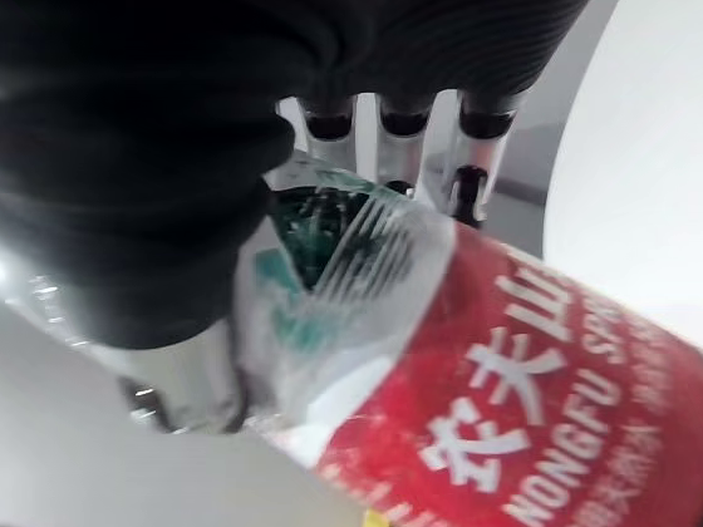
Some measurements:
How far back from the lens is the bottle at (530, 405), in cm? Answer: 8.0 cm
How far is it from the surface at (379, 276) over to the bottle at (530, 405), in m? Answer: 0.042 m
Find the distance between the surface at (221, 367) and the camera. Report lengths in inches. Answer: 3.0 in
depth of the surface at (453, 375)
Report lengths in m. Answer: 0.082 m
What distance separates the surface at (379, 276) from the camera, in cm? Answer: 8.7 cm
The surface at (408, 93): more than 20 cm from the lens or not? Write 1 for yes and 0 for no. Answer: 0
